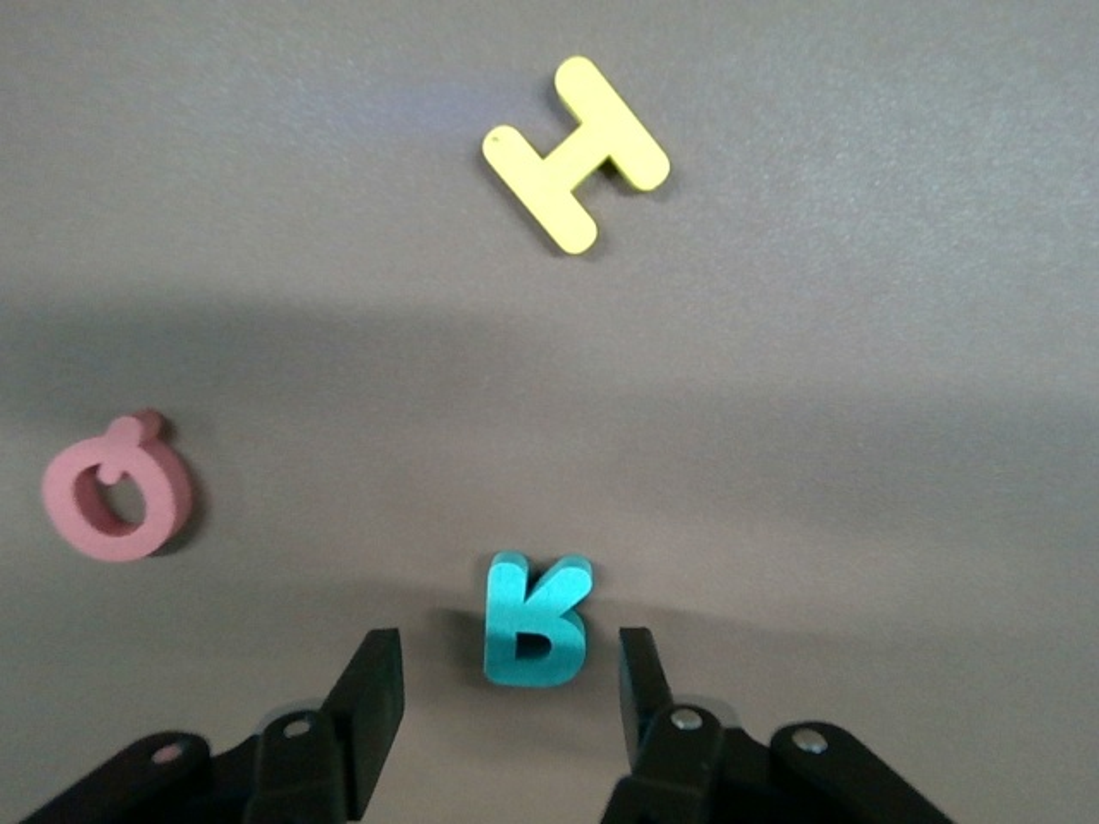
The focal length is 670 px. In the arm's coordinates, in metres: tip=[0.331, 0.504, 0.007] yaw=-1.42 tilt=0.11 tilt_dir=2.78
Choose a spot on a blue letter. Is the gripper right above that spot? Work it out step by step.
Blue letter: pixel (543, 618)
Spot straight below the gripper: (510, 651)
Gap right in the image ≈ 0.009 m
Gap up in the image ≈ 0.010 m
Image right, in the arm's axes = (cos(yaw), sin(yaw)) = (cos(-1.42), sin(-1.42)) = (0.150, -0.989)
Image up, in the arm's axes = (-sin(yaw), cos(yaw)) = (0.989, 0.150)
Move = gap right · image right + gap up · image up = 0.009 · (0.150, -0.989) + 0.010 · (0.989, 0.150) = (0.011, -0.007) m
Goal = tip + move = (0.331, 0.504) + (0.011, -0.007) = (0.342, 0.497) m
Length of the move = √(0.011² + (-0.007)²) = 0.013 m
Lined up (within 0.02 m)? 0.013 < 0.02, so yes
